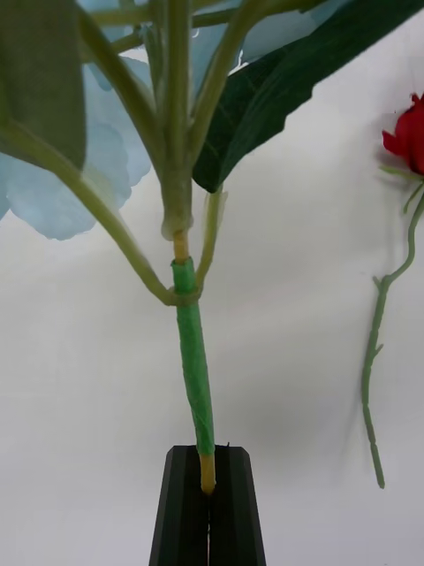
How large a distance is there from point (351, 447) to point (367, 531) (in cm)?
9.2

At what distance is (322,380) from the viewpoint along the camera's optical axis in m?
0.287

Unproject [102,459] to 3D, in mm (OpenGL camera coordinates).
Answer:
(-83, -135, -263)

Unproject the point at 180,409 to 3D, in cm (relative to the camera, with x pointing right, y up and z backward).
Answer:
(-2.3, -9.8, -26.8)

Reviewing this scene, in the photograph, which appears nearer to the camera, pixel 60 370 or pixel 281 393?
pixel 60 370

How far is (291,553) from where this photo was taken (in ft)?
1.014

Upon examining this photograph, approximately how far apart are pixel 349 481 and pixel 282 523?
2.78 inches

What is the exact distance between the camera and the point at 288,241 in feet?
0.864

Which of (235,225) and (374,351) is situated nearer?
(235,225)

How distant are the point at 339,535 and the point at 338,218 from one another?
0.943 feet

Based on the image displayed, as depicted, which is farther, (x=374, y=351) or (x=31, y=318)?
(x=374, y=351)

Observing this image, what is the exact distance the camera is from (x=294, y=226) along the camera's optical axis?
0.263 m

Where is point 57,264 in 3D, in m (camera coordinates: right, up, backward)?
(-0.104, 0.013, -0.236)

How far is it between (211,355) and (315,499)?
169mm

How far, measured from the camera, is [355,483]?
309mm

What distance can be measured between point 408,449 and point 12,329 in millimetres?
349

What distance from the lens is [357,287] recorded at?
28.0 cm

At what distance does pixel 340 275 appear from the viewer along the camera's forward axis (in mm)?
275

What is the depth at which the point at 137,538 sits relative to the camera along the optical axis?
27.9 cm

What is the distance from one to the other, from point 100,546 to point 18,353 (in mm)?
171

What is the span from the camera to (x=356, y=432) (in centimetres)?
30.1
